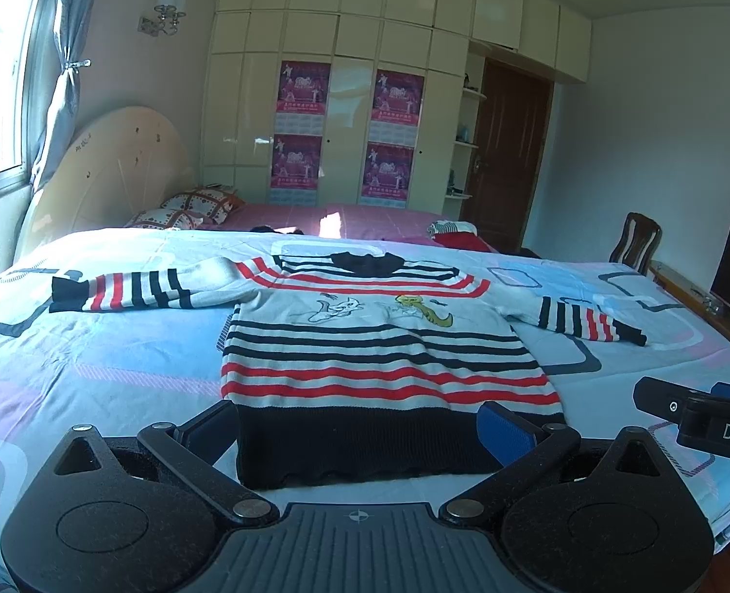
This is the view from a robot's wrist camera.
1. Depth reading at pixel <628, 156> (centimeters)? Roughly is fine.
228
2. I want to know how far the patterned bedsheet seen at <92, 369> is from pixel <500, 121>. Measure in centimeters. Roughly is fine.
382
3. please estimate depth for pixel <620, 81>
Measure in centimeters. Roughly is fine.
218
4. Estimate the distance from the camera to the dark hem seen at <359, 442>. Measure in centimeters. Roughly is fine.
32
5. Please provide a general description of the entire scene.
The photograph shows a bedroom in which a striped long-sleeved sweater is spread out flat on a pale blue patterned bedsheet. Behind it are a rounded headboard, pink bedding, cream cabinets with pink posters and a brown door. A black gripper is visible in the foreground.
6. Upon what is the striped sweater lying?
On the pale blue patterned bedsheet.
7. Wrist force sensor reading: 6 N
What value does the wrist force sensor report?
The wrist force sensor reports 6 N.
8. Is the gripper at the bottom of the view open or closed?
The gripper is open.
